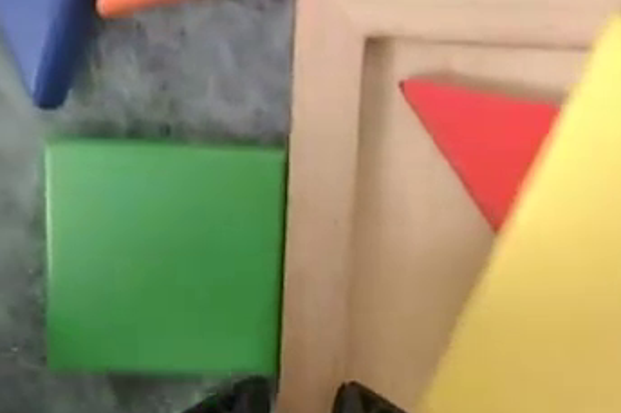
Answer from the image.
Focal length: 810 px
**For a person facing the camera, which one is on their right, the green square or the yellow triangle?**
the green square

**Looking at a see-through print of this image from the printed side, is the yellow triangle to the right or left of the green square?**
right

